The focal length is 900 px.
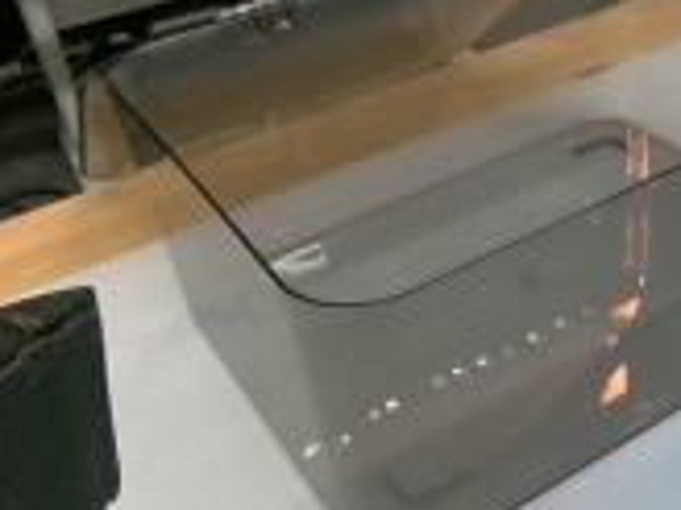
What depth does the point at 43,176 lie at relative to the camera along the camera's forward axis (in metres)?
1.802

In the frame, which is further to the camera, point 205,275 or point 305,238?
point 305,238

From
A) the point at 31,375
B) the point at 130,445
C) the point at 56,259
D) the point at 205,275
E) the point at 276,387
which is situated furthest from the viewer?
the point at 56,259

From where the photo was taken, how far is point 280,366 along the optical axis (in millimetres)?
238

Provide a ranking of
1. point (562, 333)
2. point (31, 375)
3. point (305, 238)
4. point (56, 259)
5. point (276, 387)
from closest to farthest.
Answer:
1. point (31, 375)
2. point (562, 333)
3. point (276, 387)
4. point (305, 238)
5. point (56, 259)

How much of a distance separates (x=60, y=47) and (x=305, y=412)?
156.9 centimetres

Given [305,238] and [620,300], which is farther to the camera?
[305,238]

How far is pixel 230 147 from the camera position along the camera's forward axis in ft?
1.182

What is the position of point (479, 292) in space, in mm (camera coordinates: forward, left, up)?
(205, -32, -9)

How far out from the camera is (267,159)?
0.372 meters

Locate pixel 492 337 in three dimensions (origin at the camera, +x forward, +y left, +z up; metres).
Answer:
(0.215, -0.037, -0.020)

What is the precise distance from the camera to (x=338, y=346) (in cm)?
20.2

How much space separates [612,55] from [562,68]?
0.087ft

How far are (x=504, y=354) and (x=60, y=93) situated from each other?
5.319 ft

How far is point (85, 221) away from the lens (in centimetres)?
46.3

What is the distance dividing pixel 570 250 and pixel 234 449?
14.1cm

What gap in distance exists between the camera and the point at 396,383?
209 millimetres

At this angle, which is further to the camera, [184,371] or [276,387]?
[184,371]

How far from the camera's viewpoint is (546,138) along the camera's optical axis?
1.384 ft

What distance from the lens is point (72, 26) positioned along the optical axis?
175.5cm

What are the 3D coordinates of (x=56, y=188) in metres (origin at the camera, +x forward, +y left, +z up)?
(1.758, 0.514, 0.120)

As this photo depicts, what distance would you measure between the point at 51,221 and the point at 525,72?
24.1 centimetres

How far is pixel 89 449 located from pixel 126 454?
22.7cm
